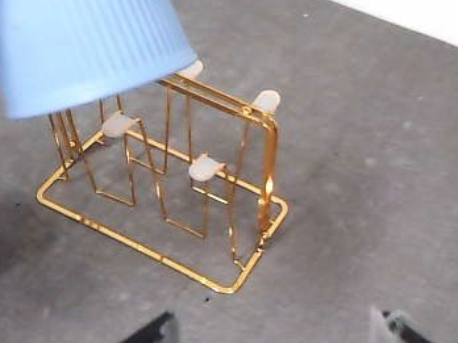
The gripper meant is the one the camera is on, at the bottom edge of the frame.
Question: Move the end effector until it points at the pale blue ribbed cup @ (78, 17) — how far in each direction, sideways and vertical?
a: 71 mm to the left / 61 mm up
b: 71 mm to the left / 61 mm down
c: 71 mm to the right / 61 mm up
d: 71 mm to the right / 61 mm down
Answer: a: 71 mm to the left / 61 mm up

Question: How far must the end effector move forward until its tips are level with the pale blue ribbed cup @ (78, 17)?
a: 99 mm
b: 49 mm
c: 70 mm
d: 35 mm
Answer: a: 99 mm

